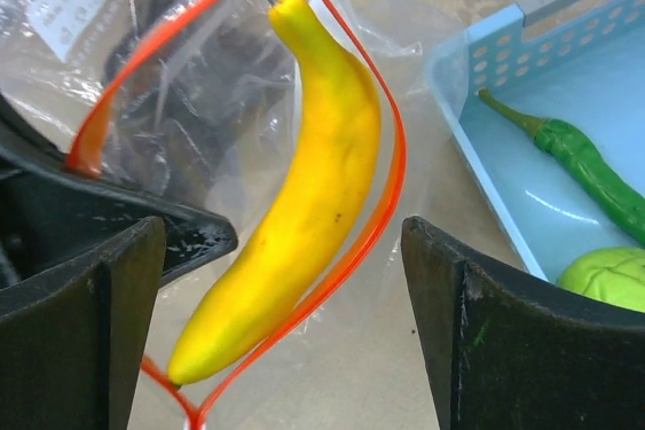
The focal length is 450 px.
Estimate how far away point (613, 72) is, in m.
0.304
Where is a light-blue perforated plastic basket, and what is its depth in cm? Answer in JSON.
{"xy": [577, 72], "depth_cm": 31.2}
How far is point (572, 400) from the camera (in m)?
0.063
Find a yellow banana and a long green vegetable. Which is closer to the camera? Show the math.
Yellow banana: pixel (307, 224), depth ≈ 18.2 cm
Long green vegetable: pixel (557, 138), depth ≈ 29.0 cm
Comparison: 18.2 < 29.0
Closer to the camera: yellow banana
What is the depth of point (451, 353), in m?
0.107
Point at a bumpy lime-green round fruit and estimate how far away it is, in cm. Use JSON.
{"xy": [607, 275], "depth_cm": 22.6}
